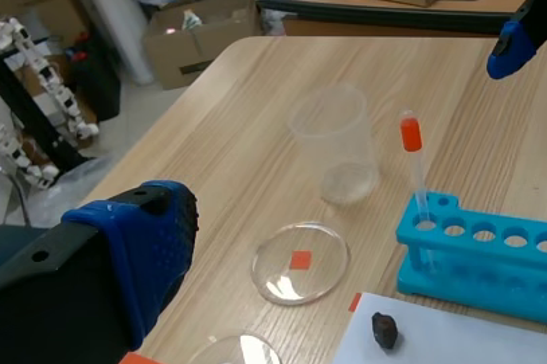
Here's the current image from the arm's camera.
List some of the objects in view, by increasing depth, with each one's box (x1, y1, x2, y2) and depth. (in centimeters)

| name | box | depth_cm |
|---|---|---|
| test tube | [401, 110, 430, 220] | 35.0 |
| red plastic part | [401, 117, 422, 152] | 35.0 |
| black rock | [372, 313, 398, 349] | 40.0 |
| clear plastic cup | [289, 85, 379, 204] | 52.6 |

